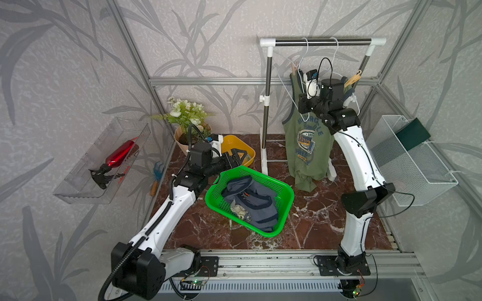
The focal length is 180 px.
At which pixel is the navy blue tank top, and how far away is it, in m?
(255, 203), 0.814 m
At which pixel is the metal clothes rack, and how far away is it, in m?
(370, 42), 0.643 m
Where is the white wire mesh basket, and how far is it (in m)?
(422, 172), 0.605 m
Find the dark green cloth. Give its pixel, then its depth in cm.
(410, 136), 70.8 cm
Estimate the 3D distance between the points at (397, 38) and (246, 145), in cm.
87.1
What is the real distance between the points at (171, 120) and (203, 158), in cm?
46.1
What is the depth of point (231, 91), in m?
1.034
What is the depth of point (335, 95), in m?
0.549
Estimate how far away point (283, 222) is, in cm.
77.4
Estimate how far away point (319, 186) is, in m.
0.990
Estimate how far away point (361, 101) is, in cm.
108.1
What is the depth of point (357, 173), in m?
0.510
